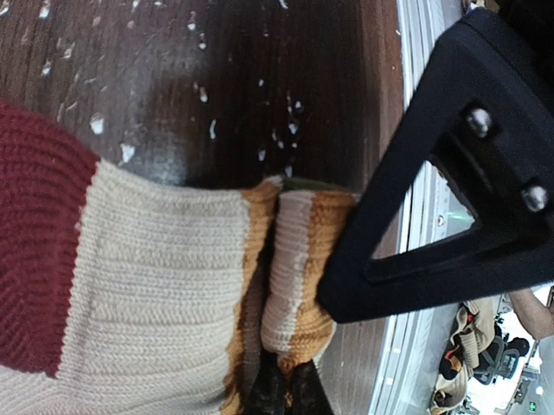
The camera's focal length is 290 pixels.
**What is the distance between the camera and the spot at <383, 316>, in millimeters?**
72 mm

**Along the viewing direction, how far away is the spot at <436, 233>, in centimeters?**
23.6 cm

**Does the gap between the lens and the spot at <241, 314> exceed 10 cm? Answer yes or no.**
no

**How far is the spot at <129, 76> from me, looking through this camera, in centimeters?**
5.4 cm

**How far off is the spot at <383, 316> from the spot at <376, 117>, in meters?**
0.104 m

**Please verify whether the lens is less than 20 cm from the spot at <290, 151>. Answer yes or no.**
yes

